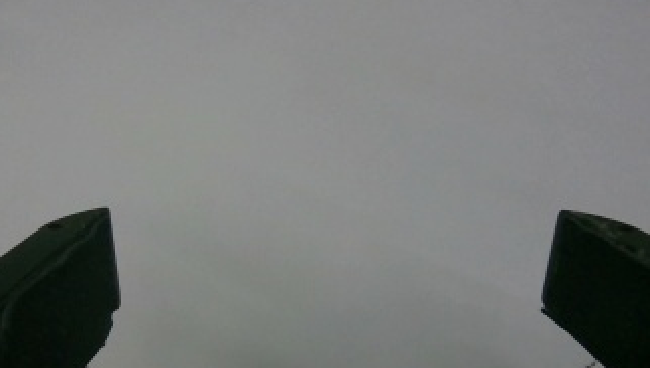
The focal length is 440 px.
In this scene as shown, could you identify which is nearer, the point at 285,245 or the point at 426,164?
the point at 285,245

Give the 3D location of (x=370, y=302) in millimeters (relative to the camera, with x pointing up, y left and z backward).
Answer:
(-41, -15, -152)

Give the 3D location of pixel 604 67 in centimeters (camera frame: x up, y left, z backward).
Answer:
(6.5, -15.5, -25.9)

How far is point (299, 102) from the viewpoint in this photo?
0.730 feet

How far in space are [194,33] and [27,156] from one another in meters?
0.121

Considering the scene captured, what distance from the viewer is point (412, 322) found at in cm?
14.9

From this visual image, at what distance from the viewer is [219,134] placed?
0.665 feet

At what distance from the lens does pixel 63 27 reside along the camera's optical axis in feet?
0.842

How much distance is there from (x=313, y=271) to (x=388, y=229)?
0.035m

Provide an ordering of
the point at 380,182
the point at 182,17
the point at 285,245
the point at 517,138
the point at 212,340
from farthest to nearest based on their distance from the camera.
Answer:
the point at 182,17, the point at 517,138, the point at 380,182, the point at 285,245, the point at 212,340

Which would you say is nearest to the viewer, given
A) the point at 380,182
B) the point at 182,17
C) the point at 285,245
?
the point at 285,245

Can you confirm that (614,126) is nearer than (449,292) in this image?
No

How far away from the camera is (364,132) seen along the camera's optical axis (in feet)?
0.690

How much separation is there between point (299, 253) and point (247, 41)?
0.149 metres

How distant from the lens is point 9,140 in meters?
0.190

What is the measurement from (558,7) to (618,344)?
0.951ft

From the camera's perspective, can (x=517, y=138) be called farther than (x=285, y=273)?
Yes

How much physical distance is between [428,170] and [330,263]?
0.216 ft

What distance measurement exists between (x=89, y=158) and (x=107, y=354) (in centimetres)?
9.2

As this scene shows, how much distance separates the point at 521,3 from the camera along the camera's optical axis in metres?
0.307

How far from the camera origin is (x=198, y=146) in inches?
7.72

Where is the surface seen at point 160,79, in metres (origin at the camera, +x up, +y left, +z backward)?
(0.055, 0.087, -0.228)

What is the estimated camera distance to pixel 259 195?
0.592 ft
